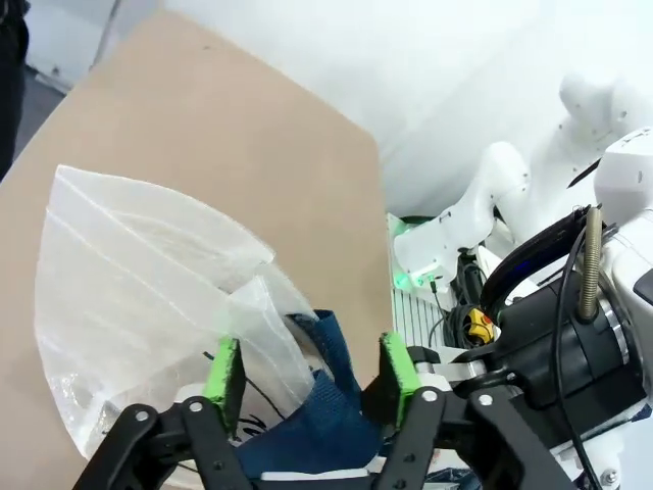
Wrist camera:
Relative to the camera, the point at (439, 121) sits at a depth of 152.8 cm.
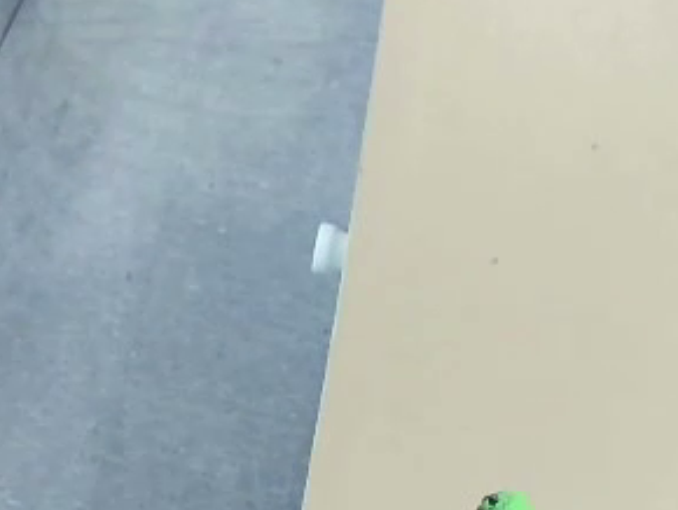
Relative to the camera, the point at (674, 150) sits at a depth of 47.5 cm.
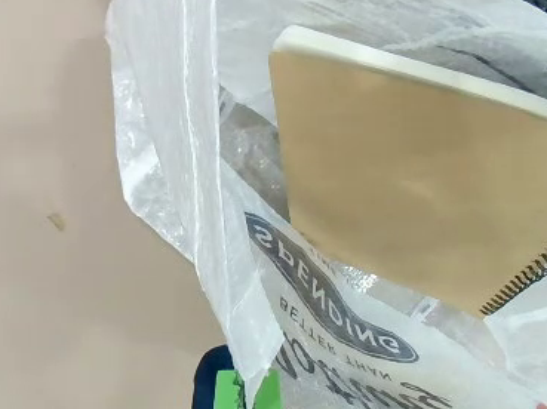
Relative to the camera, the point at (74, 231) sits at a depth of 33.2 cm.
